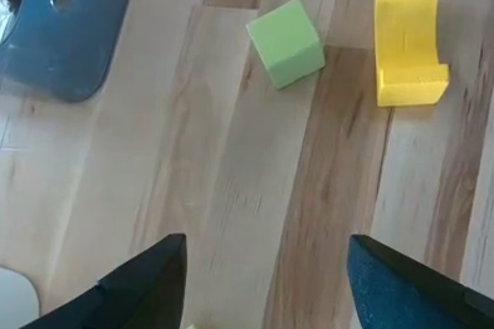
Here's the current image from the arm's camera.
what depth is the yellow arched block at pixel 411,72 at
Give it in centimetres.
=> I'd say 18.8 cm.
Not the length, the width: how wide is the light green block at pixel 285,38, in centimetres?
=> About 3.0 cm, judging by the image.
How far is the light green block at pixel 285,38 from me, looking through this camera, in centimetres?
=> 20.8 cm or so.
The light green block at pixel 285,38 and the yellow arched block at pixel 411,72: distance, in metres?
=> Roughly 0.064 m in a straight line.
